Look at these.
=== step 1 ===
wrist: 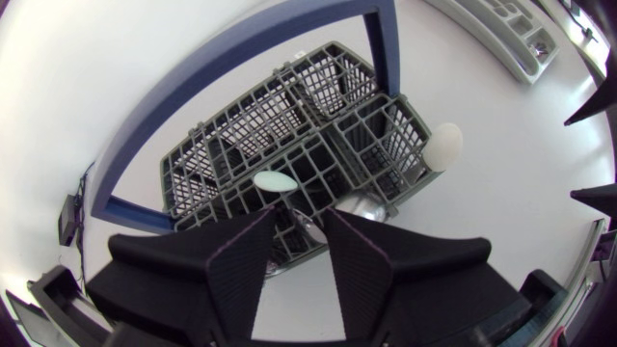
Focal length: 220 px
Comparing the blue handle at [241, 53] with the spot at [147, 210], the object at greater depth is the spot at [147, 210].
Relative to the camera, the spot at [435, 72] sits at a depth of 26.6 cm.
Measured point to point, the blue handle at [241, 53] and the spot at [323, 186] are 10.0 cm apart.
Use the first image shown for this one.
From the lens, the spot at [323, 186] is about 14.4 cm away.
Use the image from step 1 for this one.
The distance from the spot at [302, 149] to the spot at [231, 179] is 5.8 cm.
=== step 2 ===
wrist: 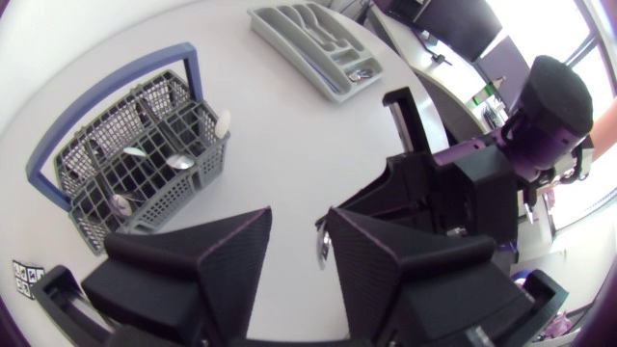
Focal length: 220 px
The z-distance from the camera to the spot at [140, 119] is 22.2 cm.
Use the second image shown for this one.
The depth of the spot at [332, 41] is 60.2 cm.
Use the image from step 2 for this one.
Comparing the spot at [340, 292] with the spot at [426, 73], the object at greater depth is the spot at [426, 73].
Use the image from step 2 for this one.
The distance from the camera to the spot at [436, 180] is 12.2 cm.
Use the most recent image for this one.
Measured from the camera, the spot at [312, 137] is 43.8 cm away.
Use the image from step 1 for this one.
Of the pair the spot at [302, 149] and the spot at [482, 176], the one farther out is the spot at [482, 176].
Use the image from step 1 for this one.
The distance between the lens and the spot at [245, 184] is 15.8 cm.
